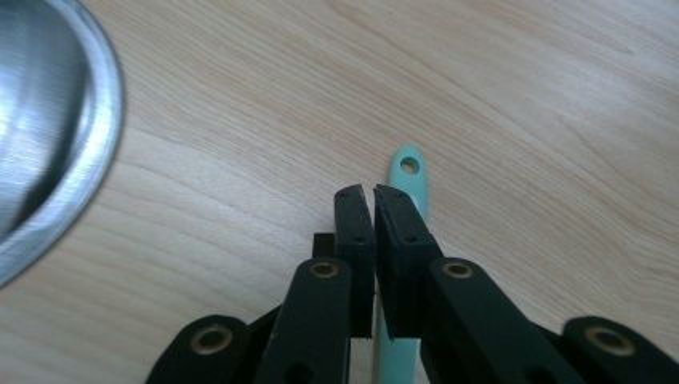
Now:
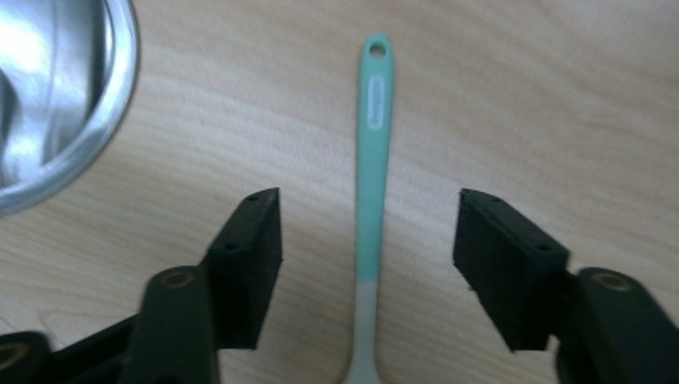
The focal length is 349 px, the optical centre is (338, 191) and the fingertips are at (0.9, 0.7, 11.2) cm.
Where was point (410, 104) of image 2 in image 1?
[447, 232]
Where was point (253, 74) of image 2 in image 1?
[258, 179]
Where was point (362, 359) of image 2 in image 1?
out of view
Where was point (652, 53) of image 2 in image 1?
out of view
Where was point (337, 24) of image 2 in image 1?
[361, 133]
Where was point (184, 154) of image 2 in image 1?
[153, 273]
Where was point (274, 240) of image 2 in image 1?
out of view
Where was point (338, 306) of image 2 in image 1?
out of view
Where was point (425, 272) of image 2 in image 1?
out of view
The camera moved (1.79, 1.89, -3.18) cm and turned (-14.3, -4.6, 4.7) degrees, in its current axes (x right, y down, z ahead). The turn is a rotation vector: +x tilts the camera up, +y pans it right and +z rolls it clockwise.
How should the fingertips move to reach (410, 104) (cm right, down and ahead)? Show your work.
In image 1: (447, 232)
Lens distortion: small
With the camera's turn undone = (447, 232) rotated by (14.3, 4.6, -4.7) degrees = (479, 134)
Parallax in x = 479 - 410 = 69 px
Pixels from centre = 479 - 338 = 141 px
Depth = (focal length * move right - pixels from centre * move ahead) / parallax = (349 * 1.79 - 141 * (-3.18)) / 69 = (624.71 - (-448.38)) / 69 = 1073.09 / 69 = 15.6 cm
Right of the camera = (x - centre x) * depth / focal length = (410 - 338) * 15.6 / 349 = 3.2 cm
Down from the camera = (y - centre y) * depth / focal length = (104 - 191) * 15.6 / 349 = -3.9 cm
Offset = (right, down, depth) - fingertips = (3.2, -3.9, 15.6) - (0.9, 0.7, 11.2) = (2.3, -4.6, 4.4) cm
Is that point where the fingertips would close? no
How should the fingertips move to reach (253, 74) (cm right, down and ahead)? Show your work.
In image 1: (258, 179)
Lens distortion: small
With the camera's turn undone = (258, 179) rotated by (14.3, 4.6, -4.7) degrees = (280, 96)
Parallax in x = 280 - 253 = 27 px
Pixels from centre = 280 - 338 = -58 px
Depth = (focal length * move right - pixels from centre * move ahead) / parallax = (349 * 1.79 - (-58) * (-3.18)) / 27 = (624.71 - 184.44) / 27 = 440.27 / 27 = 16.3 cm
Right of the camera = (x - centre x) * depth / focal length = (253 - 338) * 16.3 / 349 = -4.0 cm
Down from the camera = (y - centre y) * depth / focal length = (74 - 191) * 16.3 / 349 = -5.5 cm
Offset = (right, down, depth) - fingertips = (-4.0, -5.5, 16.3) - (0.9, 0.7, 11.2) = (-4.9, -6.2, 5.1) cm
Is that point where the fingertips would close? no
